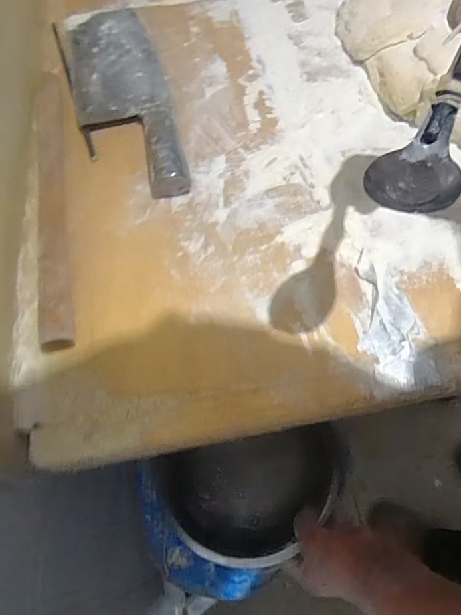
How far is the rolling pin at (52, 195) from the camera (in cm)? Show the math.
Edges: (52, 73), (57, 350)
Physical size ≈ 23.4 cm
Apparent size = √((57 − 52)² + (350 − 73)²) = 277 px
Focal length ≈ 410 px
Depth = focal length × physical size ÷ apparent size = 410 × 23.4 ÷ 277 = 34.6 cm
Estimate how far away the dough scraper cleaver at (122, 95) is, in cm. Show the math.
Edges: (108, 10), (157, 199)
Physical size ≈ 19.8 cm
Apparent size = √((157 − 108)² + (199 − 10)²) = 195 px
Depth = focal length × physical size ÷ apparent size = 410 × 19.8 ÷ 195 = 41.6 cm
